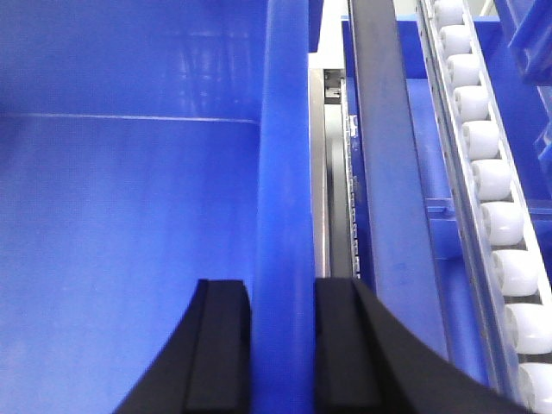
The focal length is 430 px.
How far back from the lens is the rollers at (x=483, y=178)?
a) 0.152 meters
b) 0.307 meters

b)

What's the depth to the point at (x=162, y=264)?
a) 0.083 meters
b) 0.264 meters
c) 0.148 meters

b)

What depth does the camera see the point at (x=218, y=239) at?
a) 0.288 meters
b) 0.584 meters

a)

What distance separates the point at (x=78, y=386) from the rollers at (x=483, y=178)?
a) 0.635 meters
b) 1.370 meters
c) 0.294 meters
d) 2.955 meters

c)

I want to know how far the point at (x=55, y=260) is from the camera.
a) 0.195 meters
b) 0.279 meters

b)

